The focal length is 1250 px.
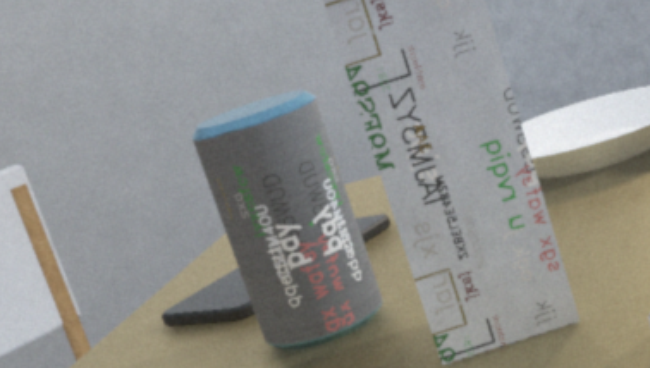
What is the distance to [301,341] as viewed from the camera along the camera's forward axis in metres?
0.63

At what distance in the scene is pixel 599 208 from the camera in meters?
0.71

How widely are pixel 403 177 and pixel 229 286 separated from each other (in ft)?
0.92

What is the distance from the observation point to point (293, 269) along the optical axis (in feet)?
2.05

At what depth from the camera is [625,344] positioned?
0.50 meters

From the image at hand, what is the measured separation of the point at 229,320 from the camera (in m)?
0.74

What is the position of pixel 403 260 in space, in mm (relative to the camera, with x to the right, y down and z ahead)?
(47, 46, 743)

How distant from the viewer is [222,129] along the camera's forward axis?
61.6 centimetres

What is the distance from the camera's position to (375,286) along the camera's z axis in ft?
2.14

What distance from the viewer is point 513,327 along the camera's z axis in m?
0.54

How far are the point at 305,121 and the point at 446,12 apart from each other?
5.01 inches

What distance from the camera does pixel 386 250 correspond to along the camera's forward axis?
78.1 cm

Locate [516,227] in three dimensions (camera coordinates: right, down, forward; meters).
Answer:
(0.082, 0.019, 0.535)

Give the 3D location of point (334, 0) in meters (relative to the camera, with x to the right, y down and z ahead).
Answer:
(0.004, -0.075, 0.517)
